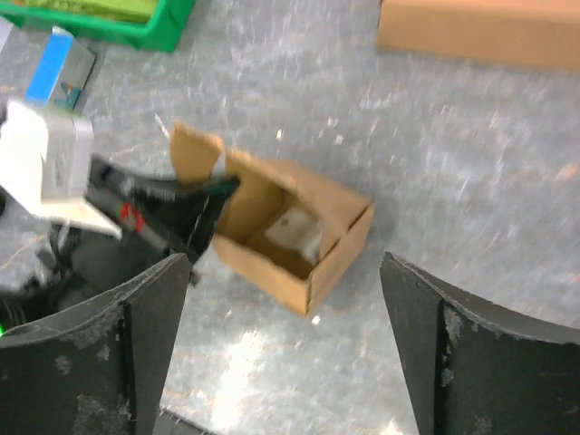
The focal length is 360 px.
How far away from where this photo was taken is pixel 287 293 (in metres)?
0.299

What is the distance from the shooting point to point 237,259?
0.319 meters

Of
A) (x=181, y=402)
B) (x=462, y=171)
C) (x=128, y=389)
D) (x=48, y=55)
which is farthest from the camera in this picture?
(x=48, y=55)

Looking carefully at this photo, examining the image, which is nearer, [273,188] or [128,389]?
[128,389]

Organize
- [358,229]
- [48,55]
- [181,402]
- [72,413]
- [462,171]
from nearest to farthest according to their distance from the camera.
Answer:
[72,413] → [358,229] → [462,171] → [181,402] → [48,55]

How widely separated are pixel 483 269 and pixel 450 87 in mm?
197

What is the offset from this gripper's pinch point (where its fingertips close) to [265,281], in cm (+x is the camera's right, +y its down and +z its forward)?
(-1.9, 3.8, 16.6)

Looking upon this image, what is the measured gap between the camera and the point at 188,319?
40.5 cm

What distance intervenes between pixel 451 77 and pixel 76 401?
1.408 feet

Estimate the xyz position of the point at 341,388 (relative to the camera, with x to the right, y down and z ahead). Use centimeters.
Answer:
(5.3, 17.0, 35.2)

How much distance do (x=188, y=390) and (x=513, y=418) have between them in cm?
38.7

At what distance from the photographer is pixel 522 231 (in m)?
0.339

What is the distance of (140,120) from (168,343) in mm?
422

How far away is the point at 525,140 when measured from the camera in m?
0.354

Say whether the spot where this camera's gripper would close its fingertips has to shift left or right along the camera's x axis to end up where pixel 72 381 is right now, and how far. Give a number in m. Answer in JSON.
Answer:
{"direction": "left", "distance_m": 0.041}

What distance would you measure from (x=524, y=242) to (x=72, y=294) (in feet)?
1.244

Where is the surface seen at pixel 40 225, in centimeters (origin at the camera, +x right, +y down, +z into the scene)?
(-34.2, 1.0, 48.3)

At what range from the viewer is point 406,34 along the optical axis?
388mm

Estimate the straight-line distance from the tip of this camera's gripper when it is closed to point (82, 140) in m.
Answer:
0.118

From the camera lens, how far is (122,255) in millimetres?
220

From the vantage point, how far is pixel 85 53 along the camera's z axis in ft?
1.678

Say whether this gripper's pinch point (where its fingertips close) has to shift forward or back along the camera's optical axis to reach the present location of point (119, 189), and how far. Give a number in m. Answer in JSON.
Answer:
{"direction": "forward", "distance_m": 0.058}

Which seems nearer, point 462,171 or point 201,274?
point 462,171

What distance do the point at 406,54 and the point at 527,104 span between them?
13.8cm

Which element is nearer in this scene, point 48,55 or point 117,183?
point 117,183

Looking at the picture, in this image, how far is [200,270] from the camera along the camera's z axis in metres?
0.413

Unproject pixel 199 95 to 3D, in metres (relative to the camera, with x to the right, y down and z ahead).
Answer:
(-0.115, -0.159, 0.460)
